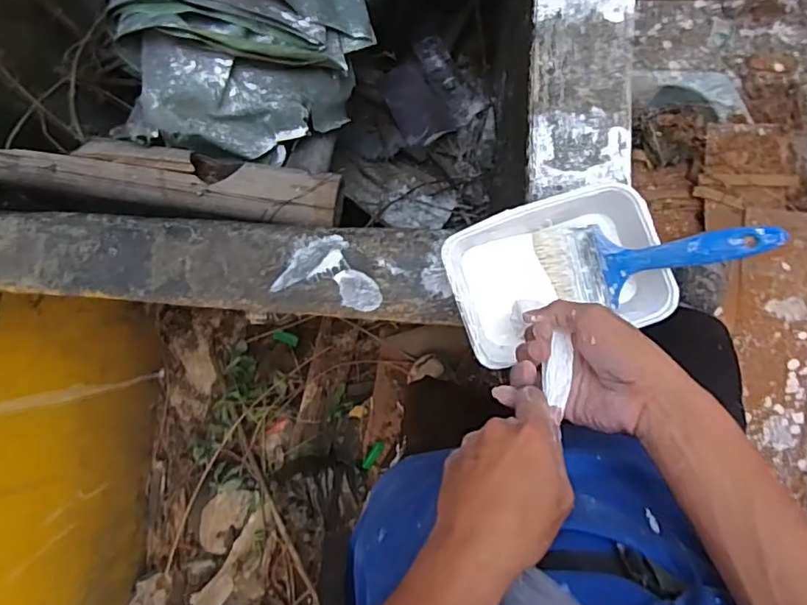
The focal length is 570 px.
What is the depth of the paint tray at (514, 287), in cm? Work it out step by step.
Opposite edges: (454, 302), (659, 239)
True size across the view ≈ 18.8 cm
Size in pixels = √((659 - 454)² + (302 - 239)²) = 214 px
Depth = focal length × true size / size in pixels = 570 × 18.8 / 214 = 50.1 cm
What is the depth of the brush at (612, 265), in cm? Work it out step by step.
Opposite edges: (532, 238), (787, 243)
True size across the view ≈ 20.7 cm
Size in pixels = √((787 - 532)² + (243 - 238)²) = 255 px
Depth = focal length × true size / size in pixels = 570 × 20.7 / 255 = 46.3 cm
